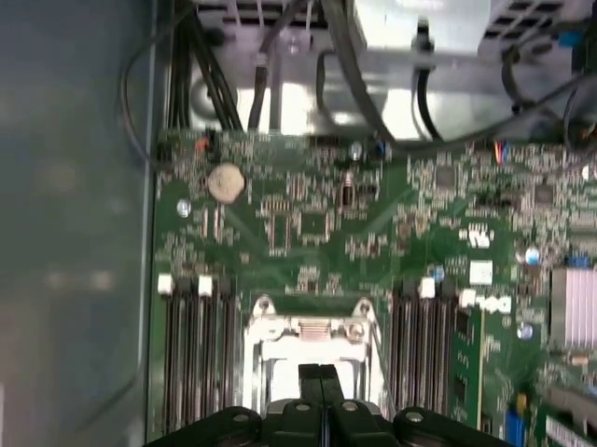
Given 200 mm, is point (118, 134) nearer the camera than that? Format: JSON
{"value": true}
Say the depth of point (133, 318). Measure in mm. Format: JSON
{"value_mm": 189}
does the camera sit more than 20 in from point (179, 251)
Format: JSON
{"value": false}
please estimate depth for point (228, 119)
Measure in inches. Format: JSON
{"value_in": 9}
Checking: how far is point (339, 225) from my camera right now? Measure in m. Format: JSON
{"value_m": 0.21}
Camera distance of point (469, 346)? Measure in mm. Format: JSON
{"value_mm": 185}
